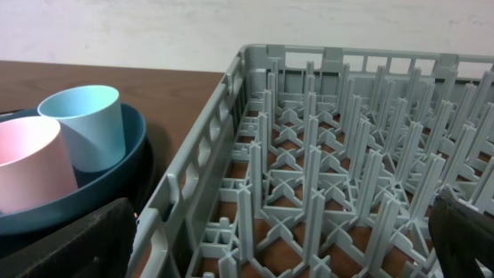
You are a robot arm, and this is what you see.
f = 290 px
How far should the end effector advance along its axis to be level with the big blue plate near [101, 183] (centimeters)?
Roughly 14.8 centimeters.
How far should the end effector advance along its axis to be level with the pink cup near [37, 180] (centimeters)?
Roughly 12.5 centimeters.
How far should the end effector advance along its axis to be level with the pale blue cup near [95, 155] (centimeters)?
Roughly 20.7 centimeters.
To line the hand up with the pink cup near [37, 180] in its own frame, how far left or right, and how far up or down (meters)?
Aligning the claw with the pink cup near [37, 180] in the gripper's own frame takes 0.208 meters to the left and 0.079 meters down.
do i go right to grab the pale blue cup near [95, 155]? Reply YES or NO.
NO
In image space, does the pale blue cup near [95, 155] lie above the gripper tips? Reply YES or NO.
YES.
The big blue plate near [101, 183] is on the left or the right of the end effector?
Left.
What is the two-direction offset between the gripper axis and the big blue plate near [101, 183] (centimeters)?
You'd move 17.2 centimeters to the left and 10.0 centimeters down.
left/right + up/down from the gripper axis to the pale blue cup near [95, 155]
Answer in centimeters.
To center the pale blue cup near [95, 155] on the tool axis, the gripper moves 21.5 centimeters to the left and 10.7 centimeters down.
